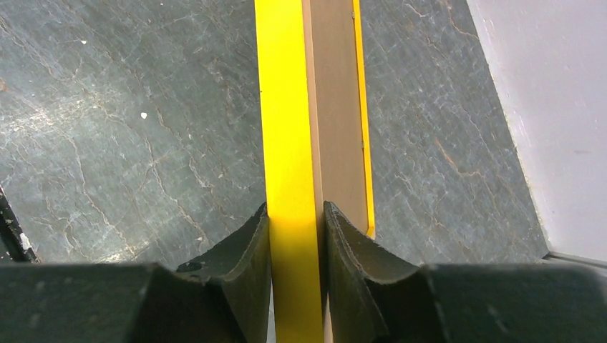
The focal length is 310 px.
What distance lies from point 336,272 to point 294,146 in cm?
5.1

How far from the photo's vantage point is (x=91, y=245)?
33.1 cm

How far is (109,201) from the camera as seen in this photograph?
339mm

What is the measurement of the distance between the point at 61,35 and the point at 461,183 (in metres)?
0.578

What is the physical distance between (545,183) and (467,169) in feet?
0.573

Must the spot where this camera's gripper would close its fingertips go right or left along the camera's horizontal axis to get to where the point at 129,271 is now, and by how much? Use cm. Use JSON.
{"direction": "left", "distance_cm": 1.8}

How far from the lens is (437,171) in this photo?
49.5 cm

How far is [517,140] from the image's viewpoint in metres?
0.558

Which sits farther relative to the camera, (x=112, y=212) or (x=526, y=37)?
(x=526, y=37)

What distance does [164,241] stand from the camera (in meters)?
0.356

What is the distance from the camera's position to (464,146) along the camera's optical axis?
51.6cm

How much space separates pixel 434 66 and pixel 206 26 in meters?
0.356

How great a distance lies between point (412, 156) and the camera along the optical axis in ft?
1.573

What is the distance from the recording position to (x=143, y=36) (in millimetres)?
357

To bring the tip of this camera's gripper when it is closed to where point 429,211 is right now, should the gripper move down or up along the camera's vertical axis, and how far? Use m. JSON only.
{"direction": "down", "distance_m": 0.044}

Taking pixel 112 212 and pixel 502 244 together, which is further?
pixel 502 244

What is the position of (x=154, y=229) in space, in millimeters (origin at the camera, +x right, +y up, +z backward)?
(-169, -65, -353)

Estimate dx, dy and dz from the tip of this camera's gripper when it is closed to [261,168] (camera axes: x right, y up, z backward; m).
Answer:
(-0.051, 0.022, -0.249)

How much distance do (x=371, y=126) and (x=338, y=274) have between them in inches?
15.64

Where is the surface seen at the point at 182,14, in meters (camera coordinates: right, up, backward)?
(-0.145, 0.192, -0.373)

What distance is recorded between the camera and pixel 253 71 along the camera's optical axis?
0.399 meters

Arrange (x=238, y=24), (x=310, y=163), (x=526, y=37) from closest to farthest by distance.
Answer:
(x=310, y=163) < (x=238, y=24) < (x=526, y=37)

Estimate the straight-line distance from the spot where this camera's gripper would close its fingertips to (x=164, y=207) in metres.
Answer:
0.263

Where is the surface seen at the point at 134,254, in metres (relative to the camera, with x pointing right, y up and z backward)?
(-0.189, -0.092, -0.345)

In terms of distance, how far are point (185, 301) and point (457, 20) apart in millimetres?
620

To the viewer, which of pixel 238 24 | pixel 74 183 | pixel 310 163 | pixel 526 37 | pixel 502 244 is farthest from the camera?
pixel 502 244
